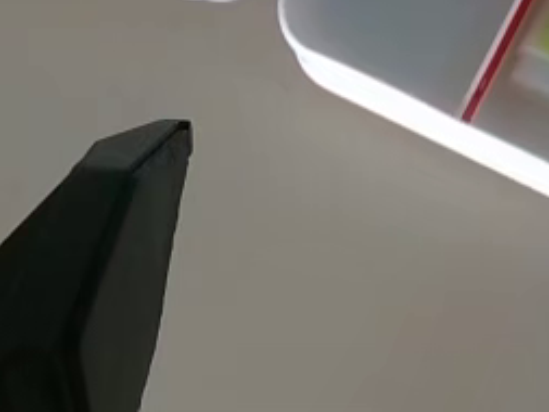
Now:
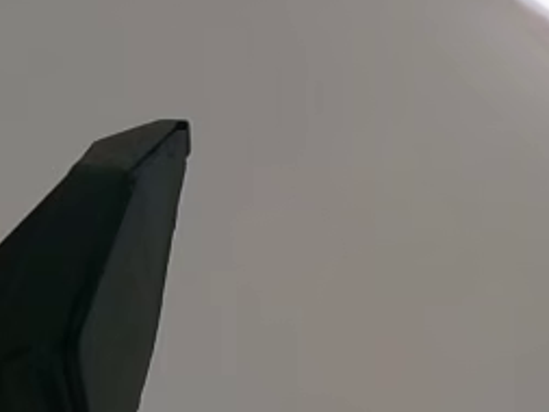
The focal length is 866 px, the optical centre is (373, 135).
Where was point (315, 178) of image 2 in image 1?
hidden
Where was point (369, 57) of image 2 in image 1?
hidden
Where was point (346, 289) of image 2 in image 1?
out of view
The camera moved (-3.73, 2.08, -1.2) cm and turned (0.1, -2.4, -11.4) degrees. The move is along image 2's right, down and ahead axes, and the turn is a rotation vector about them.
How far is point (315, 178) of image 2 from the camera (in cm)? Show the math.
Match in image 1: hidden, so can't triangulate
Depth by eye ~ 20.4 cm
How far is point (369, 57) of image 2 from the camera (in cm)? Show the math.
Match in image 1: hidden, so can't triangulate
Depth by eye ~ 20.9 cm
